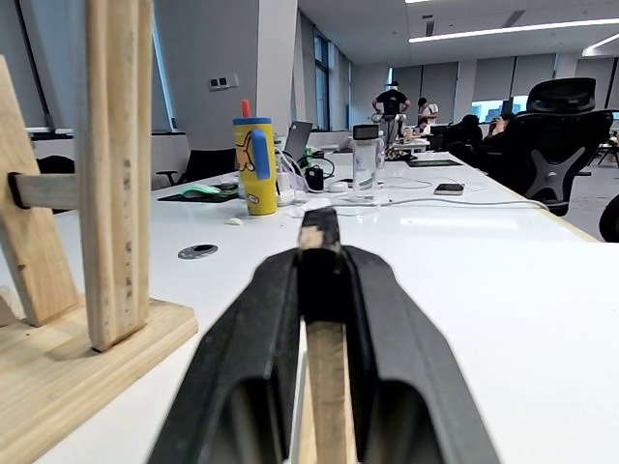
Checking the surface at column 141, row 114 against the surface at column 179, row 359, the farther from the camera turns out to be the surface at column 179, row 359.
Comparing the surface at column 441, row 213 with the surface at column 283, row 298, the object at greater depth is the surface at column 441, row 213.
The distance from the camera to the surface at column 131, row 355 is 204 millimetres.
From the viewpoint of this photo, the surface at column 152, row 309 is 241 millimetres away.
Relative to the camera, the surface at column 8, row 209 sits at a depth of 215 millimetres.
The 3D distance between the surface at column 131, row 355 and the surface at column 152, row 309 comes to 44 millimetres.
